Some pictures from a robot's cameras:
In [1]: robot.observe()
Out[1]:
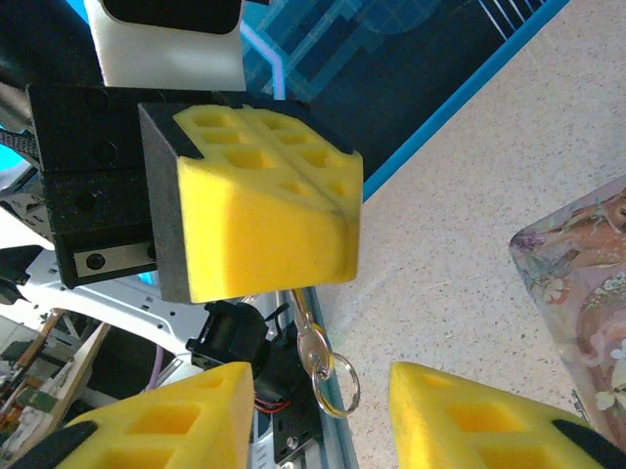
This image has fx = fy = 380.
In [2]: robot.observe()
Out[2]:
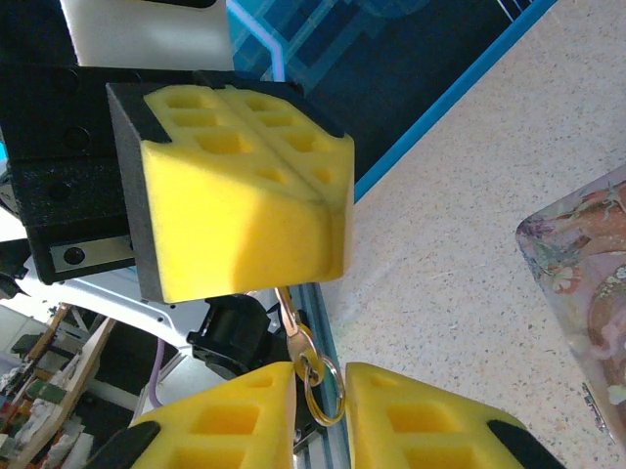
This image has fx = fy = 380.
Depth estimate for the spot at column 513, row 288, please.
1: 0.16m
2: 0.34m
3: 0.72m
2
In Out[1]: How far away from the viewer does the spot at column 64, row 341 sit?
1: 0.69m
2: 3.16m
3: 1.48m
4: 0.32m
2
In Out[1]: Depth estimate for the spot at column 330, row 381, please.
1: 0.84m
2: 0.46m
2
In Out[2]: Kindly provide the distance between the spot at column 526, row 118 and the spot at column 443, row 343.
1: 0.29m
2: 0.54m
1
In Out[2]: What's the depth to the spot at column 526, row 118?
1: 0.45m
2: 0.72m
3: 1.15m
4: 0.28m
1
